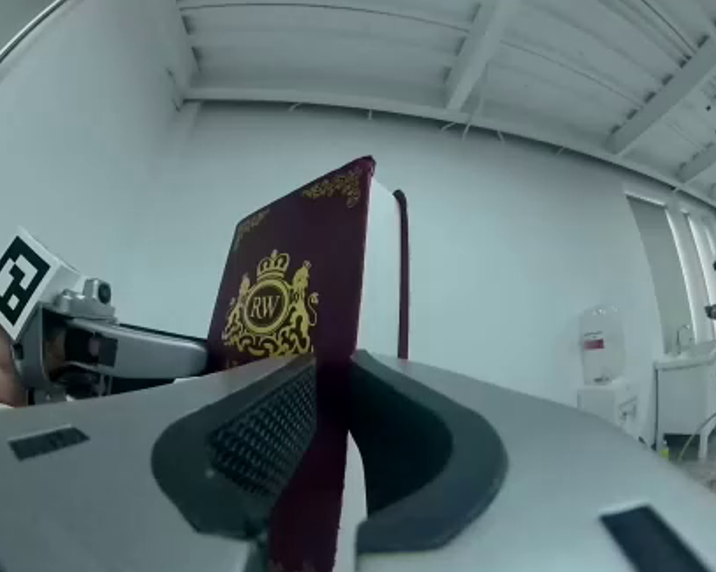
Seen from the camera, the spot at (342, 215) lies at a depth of 13.3 centimeters.
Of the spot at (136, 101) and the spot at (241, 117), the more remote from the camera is the spot at (241, 117).
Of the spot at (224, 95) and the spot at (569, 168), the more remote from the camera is the spot at (569, 168).
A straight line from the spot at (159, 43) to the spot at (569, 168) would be 319.8 centimeters long.
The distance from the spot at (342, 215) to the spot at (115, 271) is 163.7 centimeters.
